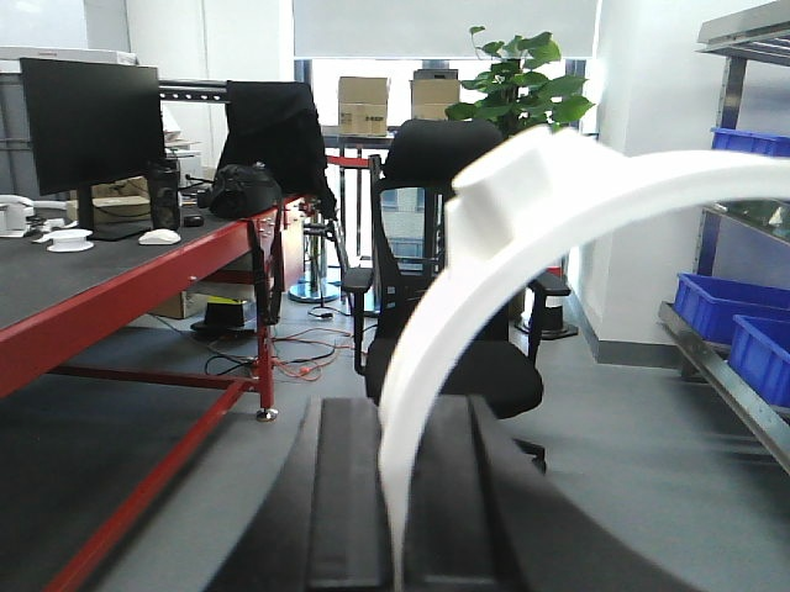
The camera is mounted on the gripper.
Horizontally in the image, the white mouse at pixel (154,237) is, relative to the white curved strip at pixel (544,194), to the left.
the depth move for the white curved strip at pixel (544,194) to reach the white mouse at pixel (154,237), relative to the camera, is farther
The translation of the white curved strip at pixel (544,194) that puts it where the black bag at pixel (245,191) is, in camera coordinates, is 491 millimeters left, 254 millimeters up and 1851 millimeters forward.
